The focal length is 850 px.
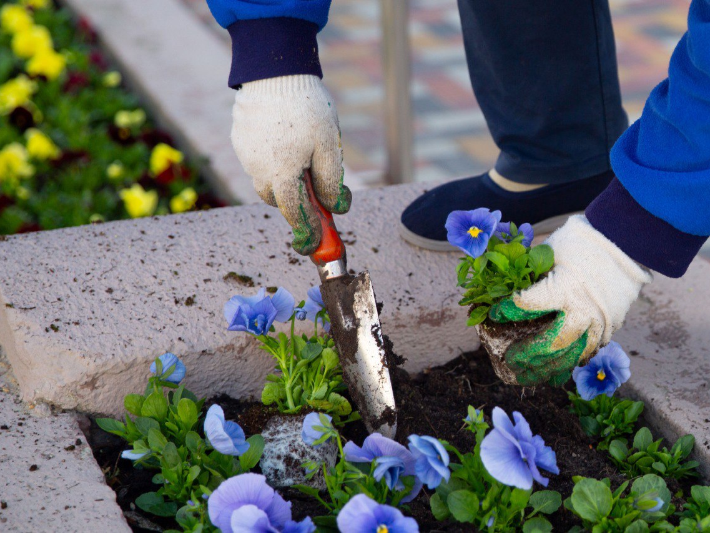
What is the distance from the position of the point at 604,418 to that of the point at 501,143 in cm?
81

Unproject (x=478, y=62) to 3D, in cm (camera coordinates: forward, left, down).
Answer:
(213, -31, -51)

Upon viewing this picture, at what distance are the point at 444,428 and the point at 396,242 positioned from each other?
1.88 ft

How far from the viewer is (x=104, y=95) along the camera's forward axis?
11.2ft

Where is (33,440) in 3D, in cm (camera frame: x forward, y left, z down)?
(147, 56, 30)

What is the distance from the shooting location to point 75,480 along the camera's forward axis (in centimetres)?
137

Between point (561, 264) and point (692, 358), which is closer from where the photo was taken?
point (561, 264)

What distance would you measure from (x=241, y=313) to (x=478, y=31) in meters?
1.00

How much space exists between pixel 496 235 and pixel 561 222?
692mm

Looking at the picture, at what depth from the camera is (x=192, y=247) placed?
1.92m

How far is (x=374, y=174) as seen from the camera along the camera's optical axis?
321cm

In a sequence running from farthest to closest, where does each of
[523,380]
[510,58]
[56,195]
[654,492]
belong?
1. [56,195]
2. [510,58]
3. [523,380]
4. [654,492]

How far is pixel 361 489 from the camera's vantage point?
48.4 inches

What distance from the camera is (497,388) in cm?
172

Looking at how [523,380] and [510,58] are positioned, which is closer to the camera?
[523,380]

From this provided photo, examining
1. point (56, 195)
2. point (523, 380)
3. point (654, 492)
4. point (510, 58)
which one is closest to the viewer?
point (654, 492)

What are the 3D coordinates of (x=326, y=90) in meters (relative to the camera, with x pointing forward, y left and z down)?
(1.58, 0.05, -0.33)

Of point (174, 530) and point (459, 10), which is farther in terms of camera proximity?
point (459, 10)

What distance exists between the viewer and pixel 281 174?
4.99 feet

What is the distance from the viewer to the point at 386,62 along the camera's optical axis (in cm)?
296

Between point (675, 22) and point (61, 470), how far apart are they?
4359 mm

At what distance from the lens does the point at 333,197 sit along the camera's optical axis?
1.60 m

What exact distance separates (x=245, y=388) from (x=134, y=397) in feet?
1.03
